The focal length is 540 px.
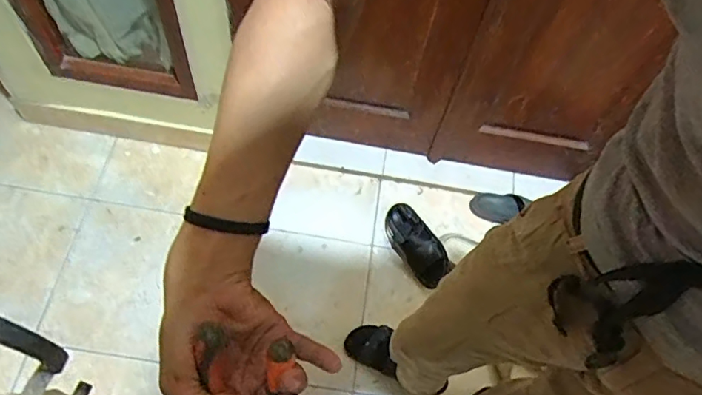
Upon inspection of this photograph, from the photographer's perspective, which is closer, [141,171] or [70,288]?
[70,288]

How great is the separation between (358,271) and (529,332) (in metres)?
0.908

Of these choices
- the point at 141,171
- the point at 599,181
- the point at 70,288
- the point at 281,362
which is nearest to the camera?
the point at 281,362

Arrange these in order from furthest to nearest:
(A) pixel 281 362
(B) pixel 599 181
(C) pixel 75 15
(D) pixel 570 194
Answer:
(C) pixel 75 15
(D) pixel 570 194
(B) pixel 599 181
(A) pixel 281 362

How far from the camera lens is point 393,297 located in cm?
144.7

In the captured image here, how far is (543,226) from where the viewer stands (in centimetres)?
57.3

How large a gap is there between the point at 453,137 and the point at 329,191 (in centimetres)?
40.5

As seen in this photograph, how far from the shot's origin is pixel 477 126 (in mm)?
1528

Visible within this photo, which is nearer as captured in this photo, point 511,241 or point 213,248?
point 213,248

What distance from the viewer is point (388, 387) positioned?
4.495ft

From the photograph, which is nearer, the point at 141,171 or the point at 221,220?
the point at 221,220

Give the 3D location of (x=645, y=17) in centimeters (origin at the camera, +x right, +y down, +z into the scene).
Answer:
(64.5, -39.5, 117.5)

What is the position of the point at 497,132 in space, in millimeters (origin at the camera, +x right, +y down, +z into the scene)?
(419, -186, 1537)

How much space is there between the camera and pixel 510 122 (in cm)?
149.7

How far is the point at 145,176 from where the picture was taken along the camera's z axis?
1.603m

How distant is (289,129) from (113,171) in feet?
4.606

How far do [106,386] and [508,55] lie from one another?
125.8 cm

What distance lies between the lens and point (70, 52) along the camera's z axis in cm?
139.5

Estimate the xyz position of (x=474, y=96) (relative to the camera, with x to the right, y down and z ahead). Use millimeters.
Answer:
(324, -266, 1409)

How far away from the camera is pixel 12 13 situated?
4.066 ft

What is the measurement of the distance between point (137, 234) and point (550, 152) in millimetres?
1203

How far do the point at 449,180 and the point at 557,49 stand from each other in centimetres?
55.4

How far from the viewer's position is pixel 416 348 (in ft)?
2.706
